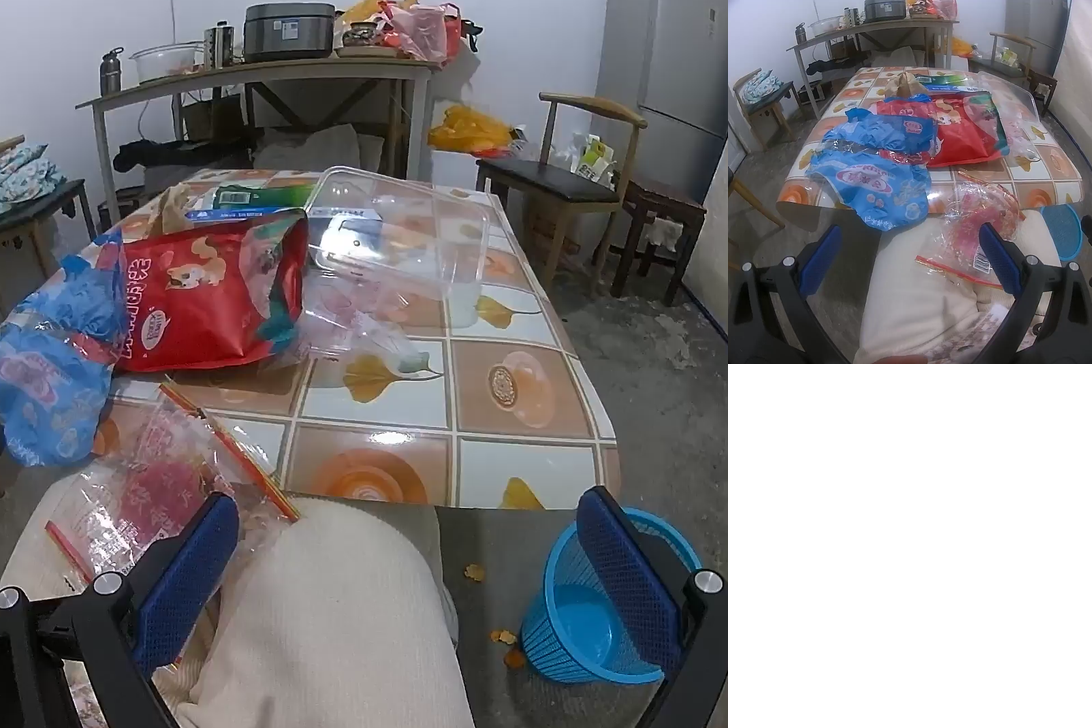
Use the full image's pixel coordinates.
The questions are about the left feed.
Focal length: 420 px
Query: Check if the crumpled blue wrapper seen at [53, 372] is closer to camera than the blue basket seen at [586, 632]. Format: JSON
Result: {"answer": true}
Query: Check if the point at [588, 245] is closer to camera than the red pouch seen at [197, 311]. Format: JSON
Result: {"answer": false}
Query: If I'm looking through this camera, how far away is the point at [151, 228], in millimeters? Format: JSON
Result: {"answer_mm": 370}
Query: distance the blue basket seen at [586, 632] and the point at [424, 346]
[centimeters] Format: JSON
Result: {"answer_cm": 52.3}
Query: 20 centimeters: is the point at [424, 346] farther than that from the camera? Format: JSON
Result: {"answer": true}
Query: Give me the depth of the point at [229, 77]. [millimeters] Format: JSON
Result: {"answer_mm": 970}
